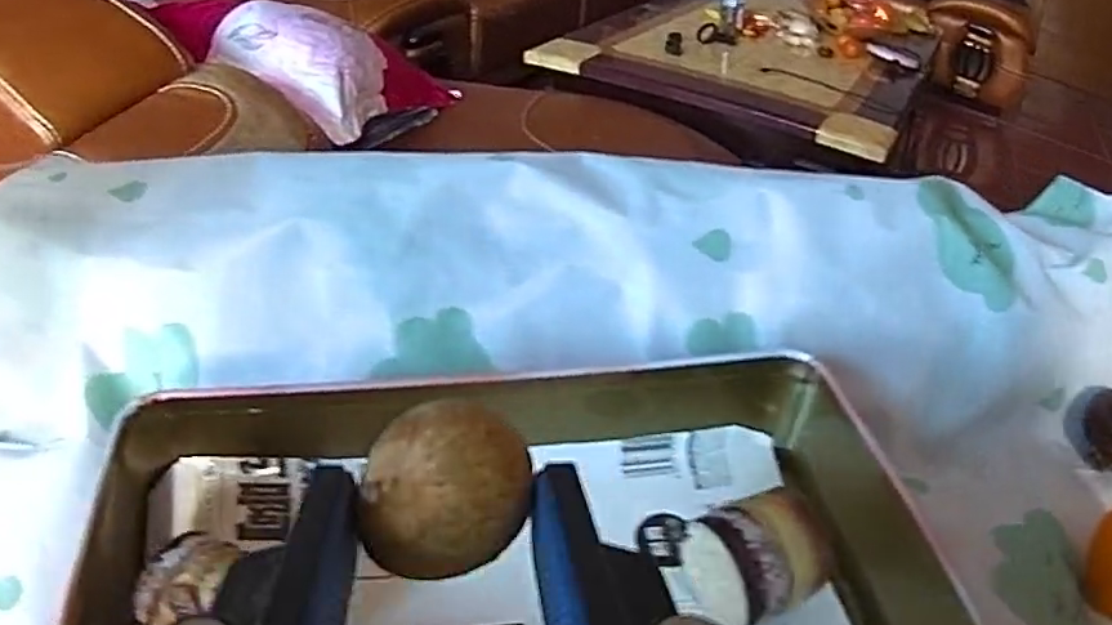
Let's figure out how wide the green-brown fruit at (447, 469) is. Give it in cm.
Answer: ~2.5 cm.
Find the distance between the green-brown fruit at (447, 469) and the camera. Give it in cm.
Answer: ~11.2 cm.
